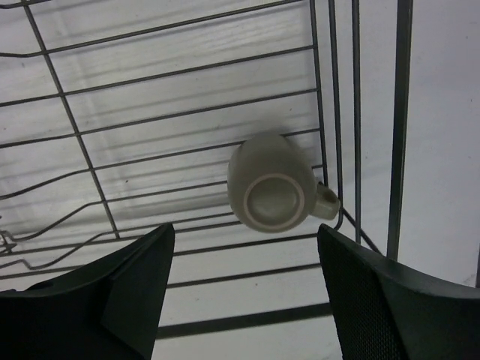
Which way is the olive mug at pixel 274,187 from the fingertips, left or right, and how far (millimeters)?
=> Probably 19 millimeters right.
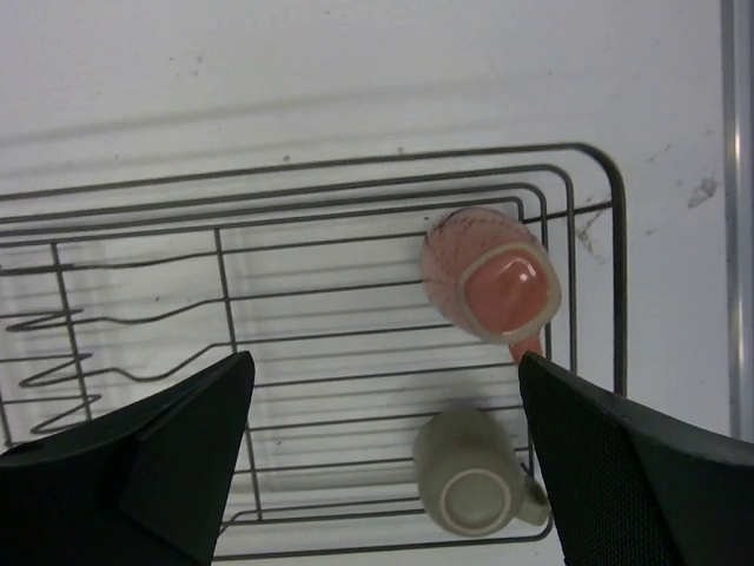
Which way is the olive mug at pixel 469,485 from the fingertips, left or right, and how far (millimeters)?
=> Probably 47 millimeters right.
